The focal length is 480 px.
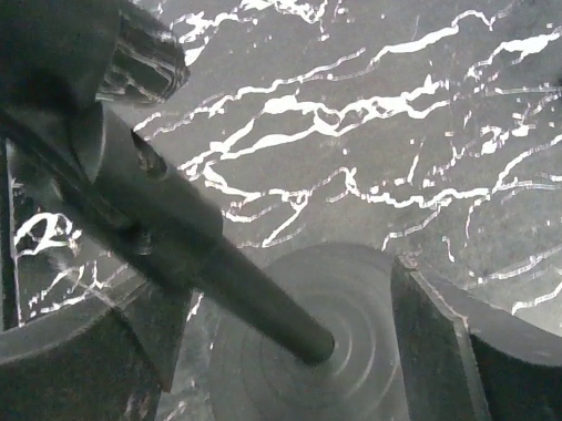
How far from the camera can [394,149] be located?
278 mm

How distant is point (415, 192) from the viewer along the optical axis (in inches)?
10.34

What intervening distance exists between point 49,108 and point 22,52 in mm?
12

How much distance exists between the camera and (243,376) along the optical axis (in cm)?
23.4

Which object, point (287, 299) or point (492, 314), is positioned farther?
point (287, 299)

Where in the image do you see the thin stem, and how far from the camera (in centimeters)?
(232, 271), 13.7 centimeters

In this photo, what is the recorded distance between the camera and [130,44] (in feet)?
0.330

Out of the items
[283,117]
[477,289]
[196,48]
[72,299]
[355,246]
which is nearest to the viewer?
[477,289]

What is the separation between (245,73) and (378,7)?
10.7cm

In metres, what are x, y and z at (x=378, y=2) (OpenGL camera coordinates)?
(0.070, 0.149, -0.338)

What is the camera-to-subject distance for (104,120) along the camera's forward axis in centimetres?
9.5

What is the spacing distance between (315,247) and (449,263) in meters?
0.070

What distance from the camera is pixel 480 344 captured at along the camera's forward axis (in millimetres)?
75

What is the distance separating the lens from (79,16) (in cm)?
8.6

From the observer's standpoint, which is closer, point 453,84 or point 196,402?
point 196,402

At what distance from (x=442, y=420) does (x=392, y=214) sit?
0.574 feet

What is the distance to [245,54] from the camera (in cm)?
34.1

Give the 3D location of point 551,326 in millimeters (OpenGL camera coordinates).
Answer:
(126, -54, -215)
